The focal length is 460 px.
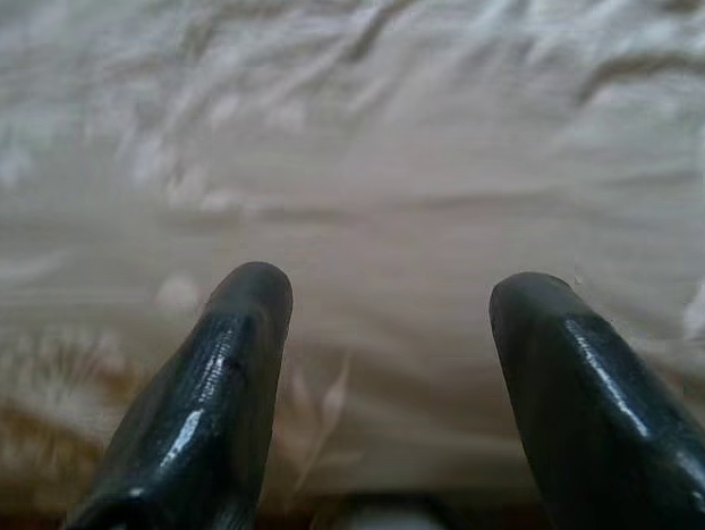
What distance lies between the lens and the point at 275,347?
8.5 centimetres

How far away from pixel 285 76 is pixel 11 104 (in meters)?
0.181

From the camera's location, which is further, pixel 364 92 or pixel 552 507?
pixel 364 92

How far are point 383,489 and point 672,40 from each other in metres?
0.420

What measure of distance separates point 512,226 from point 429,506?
0.176 m

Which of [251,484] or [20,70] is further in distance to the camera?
[20,70]

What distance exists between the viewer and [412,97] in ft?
1.078

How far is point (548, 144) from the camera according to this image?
31.6 cm

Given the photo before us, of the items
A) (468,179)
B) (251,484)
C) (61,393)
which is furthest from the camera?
(468,179)

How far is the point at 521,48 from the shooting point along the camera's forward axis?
36.0cm

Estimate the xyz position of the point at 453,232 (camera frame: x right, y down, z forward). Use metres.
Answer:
(0.062, -0.020, 0.279)

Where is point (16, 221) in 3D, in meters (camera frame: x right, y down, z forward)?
(-0.195, -0.025, 0.265)

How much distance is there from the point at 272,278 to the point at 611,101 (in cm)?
34.7

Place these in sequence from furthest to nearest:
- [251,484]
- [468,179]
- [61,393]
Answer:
[468,179] → [61,393] → [251,484]

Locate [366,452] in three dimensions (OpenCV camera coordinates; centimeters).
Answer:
(0.7, 10.3, 25.0)

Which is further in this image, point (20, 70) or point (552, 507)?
point (20, 70)

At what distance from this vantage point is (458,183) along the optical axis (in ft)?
0.969

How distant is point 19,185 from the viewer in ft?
0.904

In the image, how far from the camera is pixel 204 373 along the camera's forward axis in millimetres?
61

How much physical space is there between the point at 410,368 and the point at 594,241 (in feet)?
0.467

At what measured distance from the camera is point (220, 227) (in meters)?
0.272

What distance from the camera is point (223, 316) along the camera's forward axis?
0.238ft

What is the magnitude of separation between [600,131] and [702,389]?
0.183 metres
